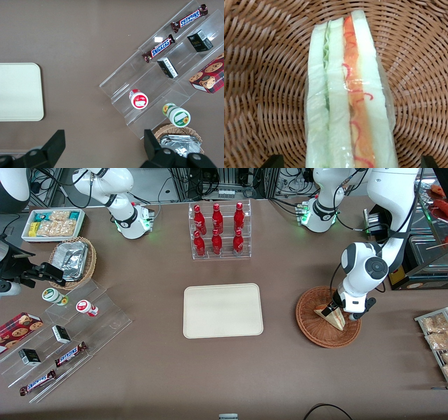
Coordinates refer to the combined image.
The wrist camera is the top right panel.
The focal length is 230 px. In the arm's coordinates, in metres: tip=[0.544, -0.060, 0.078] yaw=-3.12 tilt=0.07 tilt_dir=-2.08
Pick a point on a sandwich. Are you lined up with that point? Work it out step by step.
Sandwich: pixel (350, 136)
Spot straight below the gripper: (354, 159)
Offset right in the picture ≈ 0.000 m
Offset up in the picture ≈ 0.028 m
Picture right, in the arm's axes = (cos(yaw), sin(yaw)) = (cos(-3.12), sin(-3.12)) = (-1.000, -0.022)
Picture up, in the arm's axes = (-sin(yaw), cos(yaw)) = (0.022, -1.000)
Move = offset right * picture right + offset up * picture up = 0.000 * (-1.000, -0.022) + 0.028 * (0.022, -1.000) = (0.001, -0.028) m
Goal = tip + move = (0.544, -0.060) + (0.001, -0.028) = (0.545, -0.088) m
Length of the move = sqrt(0.001^2 + (-0.028)^2) = 0.028 m
Lined up (within 0.02 m)? 0.028 >= 0.02, so no
